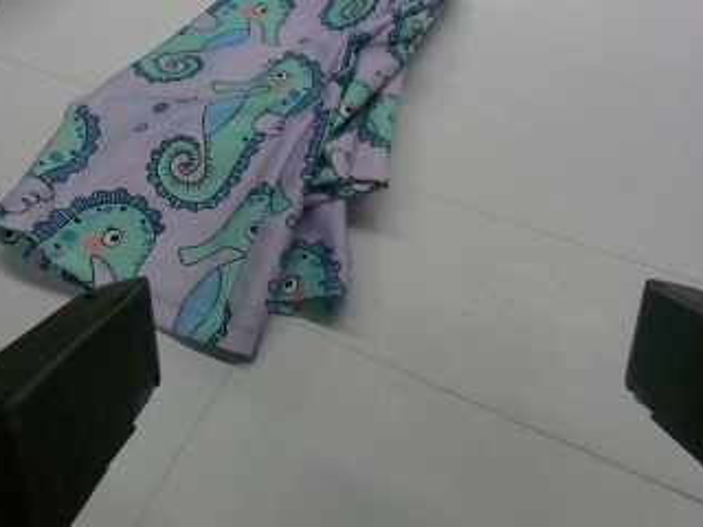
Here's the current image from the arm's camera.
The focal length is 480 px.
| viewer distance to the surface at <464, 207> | 9.5 inches. |
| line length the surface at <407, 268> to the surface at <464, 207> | 1.9 inches. |
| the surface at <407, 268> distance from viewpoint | 8.8 inches. |
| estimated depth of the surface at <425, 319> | 8.2 inches. |
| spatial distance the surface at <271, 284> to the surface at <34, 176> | 5.0 inches. |
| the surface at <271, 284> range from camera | 8.0 inches. |
